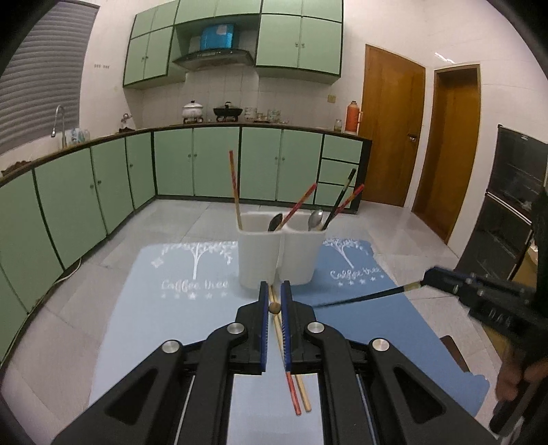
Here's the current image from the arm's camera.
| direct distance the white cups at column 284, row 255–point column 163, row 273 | 0.25 m |
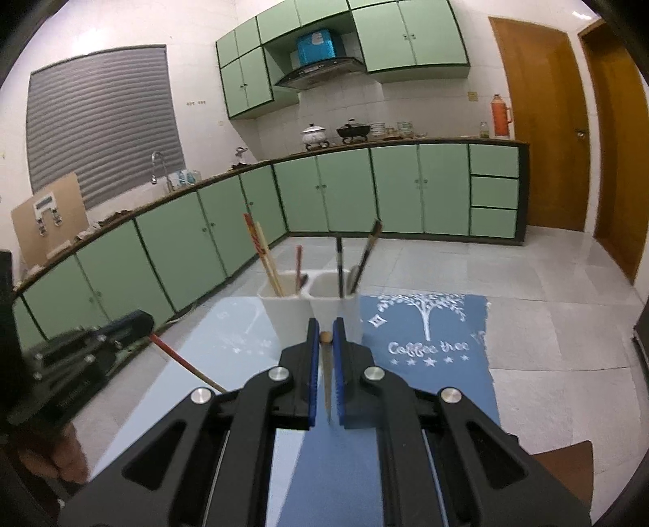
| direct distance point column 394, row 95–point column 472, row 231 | 1.38 m |
